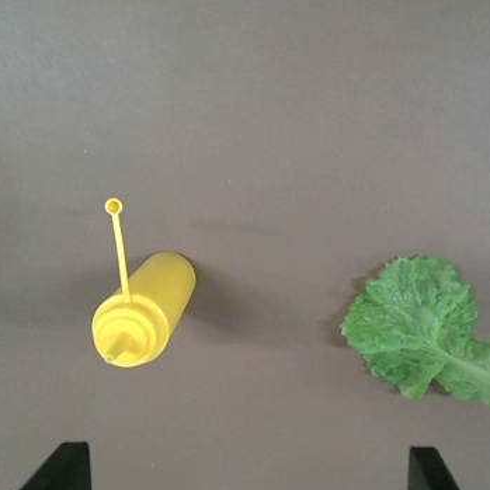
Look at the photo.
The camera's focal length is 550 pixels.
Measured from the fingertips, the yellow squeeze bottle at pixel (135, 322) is 7 in away.
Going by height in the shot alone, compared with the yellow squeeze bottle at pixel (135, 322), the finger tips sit lower.
